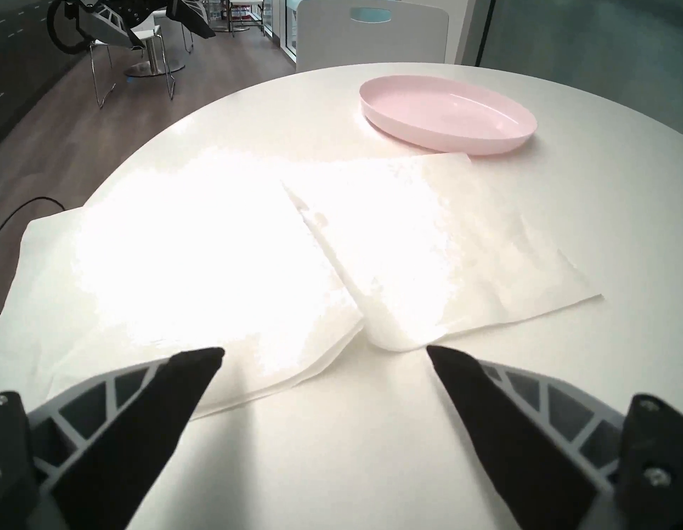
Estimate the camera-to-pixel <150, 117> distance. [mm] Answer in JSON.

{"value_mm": 2222}

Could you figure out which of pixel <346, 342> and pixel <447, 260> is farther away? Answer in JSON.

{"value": "pixel <447, 260>"}

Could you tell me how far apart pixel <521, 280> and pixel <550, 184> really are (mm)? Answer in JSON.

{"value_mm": 136}

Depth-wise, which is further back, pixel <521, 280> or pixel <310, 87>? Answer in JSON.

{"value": "pixel <310, 87>"}

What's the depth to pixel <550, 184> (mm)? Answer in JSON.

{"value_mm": 277}

